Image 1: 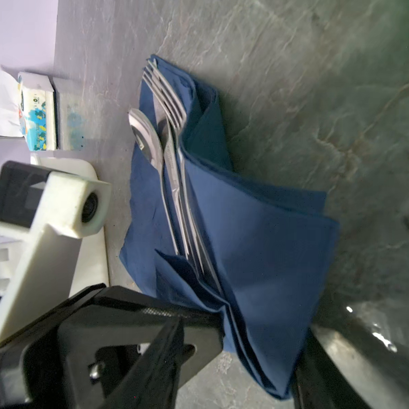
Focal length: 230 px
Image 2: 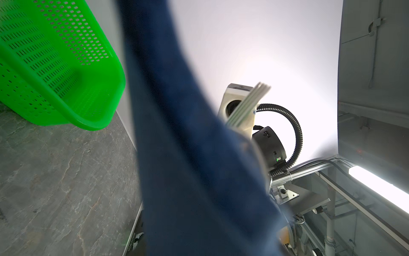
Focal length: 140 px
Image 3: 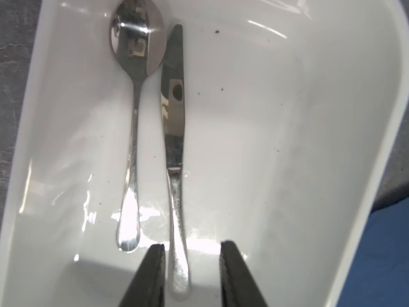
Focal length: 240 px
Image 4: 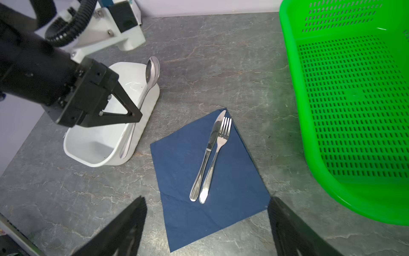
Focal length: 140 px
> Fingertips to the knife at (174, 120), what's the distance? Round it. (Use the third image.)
9 cm.
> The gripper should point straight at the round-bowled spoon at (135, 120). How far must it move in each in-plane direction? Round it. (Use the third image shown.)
Left by 3 cm; up by 2 cm.
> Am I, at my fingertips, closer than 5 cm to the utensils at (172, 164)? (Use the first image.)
No.
